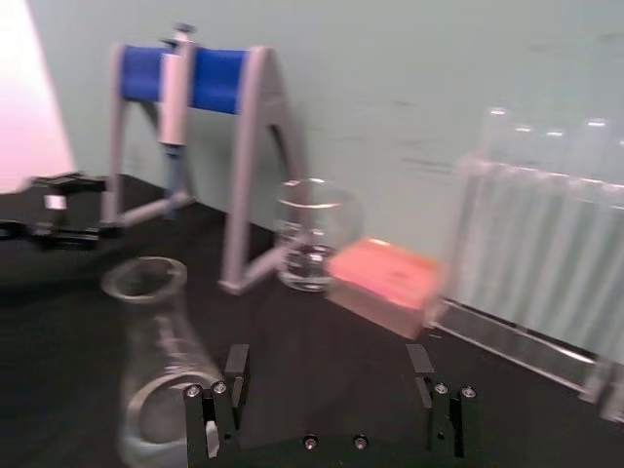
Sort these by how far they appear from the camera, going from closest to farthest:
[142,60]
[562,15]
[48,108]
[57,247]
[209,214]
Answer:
[562,15] < [57,247] < [142,60] < [209,214] < [48,108]

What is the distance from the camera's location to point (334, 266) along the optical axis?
43.8cm

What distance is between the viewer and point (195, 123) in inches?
25.73

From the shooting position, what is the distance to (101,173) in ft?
3.142

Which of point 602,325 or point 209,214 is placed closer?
point 602,325

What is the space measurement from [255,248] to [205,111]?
247 mm

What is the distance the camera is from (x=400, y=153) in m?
0.440

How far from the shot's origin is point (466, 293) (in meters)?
0.449

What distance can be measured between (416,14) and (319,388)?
1.213 feet

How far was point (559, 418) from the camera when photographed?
31.9cm

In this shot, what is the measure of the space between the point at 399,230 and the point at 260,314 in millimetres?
196

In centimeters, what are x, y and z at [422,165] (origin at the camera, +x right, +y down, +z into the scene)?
(12.6, -7.7, 42.8)

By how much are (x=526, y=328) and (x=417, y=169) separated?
212mm

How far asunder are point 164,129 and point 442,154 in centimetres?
32.4

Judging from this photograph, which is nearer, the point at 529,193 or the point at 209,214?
the point at 529,193

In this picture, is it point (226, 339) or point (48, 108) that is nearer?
point (226, 339)

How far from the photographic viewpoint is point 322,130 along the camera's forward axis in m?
0.495

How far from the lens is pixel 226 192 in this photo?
2.195 ft

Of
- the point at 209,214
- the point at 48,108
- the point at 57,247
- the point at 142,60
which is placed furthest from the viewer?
the point at 48,108

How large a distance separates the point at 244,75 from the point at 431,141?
21.4cm

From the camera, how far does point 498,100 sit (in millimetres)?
358

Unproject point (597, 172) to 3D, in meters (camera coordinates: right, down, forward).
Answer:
(0.248, -0.054, 0.328)

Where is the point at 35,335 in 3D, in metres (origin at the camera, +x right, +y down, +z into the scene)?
(-0.286, 0.106, 0.398)
